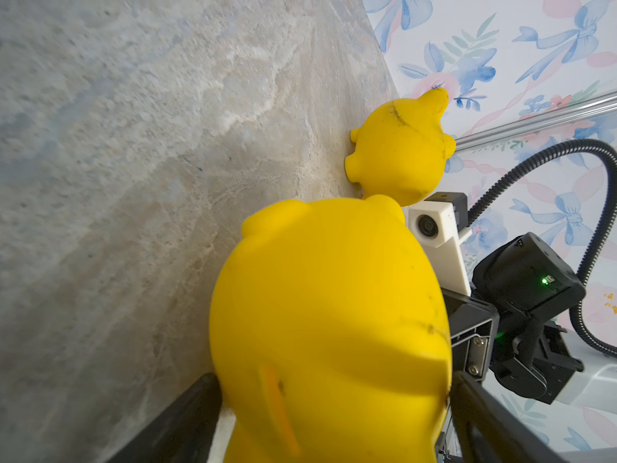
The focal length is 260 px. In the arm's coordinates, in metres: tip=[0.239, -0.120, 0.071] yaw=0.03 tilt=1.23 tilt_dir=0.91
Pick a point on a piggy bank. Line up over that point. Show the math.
Piggy bank: at (405, 148)
Spot straight below the gripper: (337, 382)
Gap right in the image ~ 0.121 m
Gap up in the image ~ 0.172 m
Image right, in the arm's axes = (cos(yaw), sin(yaw)) = (cos(0.03), sin(0.03)) = (1.000, 0.030)
Image up, in the arm's axes = (-sin(yaw), cos(yaw)) = (-0.030, 1.000)
Move = gap right * image right + gap up * image up = 0.121 * (1.000, 0.030) + 0.172 * (-0.030, 1.000) = (0.116, 0.176) m
Target = tip + move = (0.239, -0.120) + (0.116, 0.176) = (0.355, 0.056) m
Distance to move = sqrt(0.116**2 + 0.176**2) = 0.211 m
Lined up to begin with (within 0.02 m)? 0.211 >= 0.02, so no
